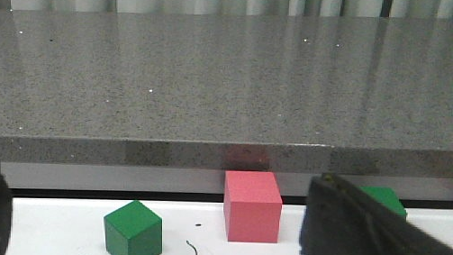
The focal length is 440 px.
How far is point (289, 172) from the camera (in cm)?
57.7
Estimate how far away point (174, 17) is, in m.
1.11
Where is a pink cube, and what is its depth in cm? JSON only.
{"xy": [253, 204], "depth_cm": 50.7}
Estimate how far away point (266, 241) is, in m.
0.53
